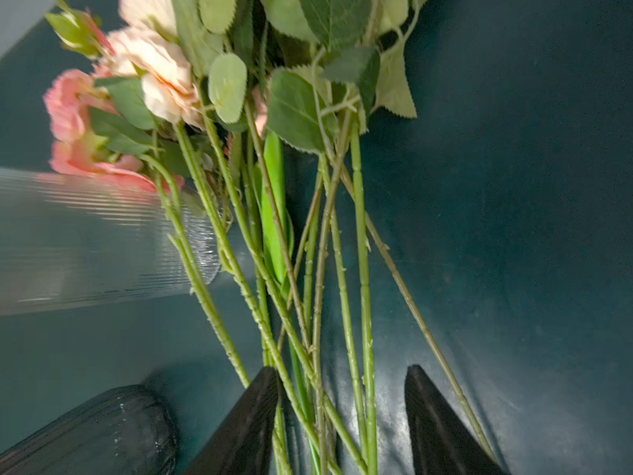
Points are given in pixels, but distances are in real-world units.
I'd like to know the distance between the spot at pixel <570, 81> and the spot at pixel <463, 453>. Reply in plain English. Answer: Straight-line distance, the spot at pixel <570, 81> to the spot at pixel <463, 453>: 18 centimetres.
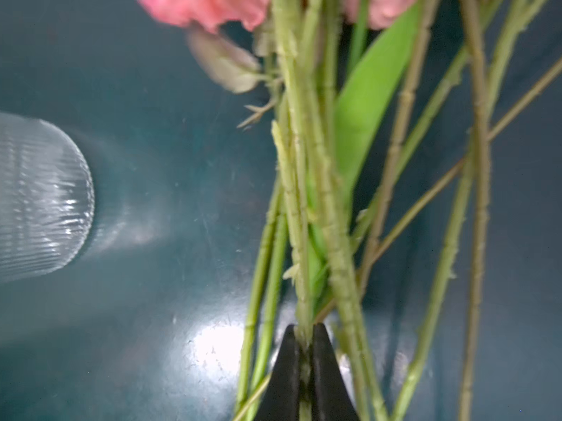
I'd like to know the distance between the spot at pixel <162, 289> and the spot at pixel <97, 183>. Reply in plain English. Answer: Straight-line distance, the spot at pixel <162, 289> to the spot at pixel <97, 183>: 7 centimetres.
